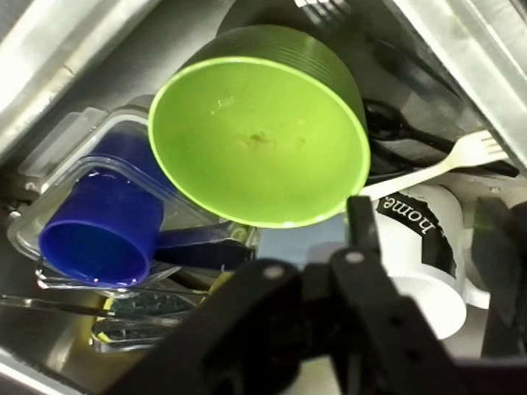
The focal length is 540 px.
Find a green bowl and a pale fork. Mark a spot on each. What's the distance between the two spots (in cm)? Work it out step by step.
Green bowl: at (260, 143), depth ≈ 39.7 cm
Pale fork: at (451, 160), depth ≈ 42.6 cm
Offset across the image ≈ 14.8 cm
Depth offset = 42.6 - 39.7 = 2.9 cm
Straight-line distance = sqrt(offset across the image^2 + depth offset^2) = sqrt(14.8^2 + 2.9^2) = 15.1 cm
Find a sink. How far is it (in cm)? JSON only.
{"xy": [477, 37], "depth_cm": 23.1}
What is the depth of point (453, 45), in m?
0.235
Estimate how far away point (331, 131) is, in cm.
37.3
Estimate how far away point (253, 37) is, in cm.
32.6
